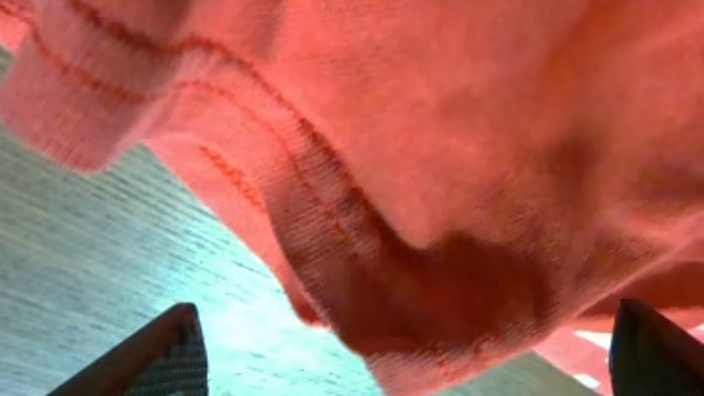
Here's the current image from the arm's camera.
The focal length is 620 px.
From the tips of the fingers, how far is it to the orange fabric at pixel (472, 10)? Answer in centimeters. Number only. 5.2
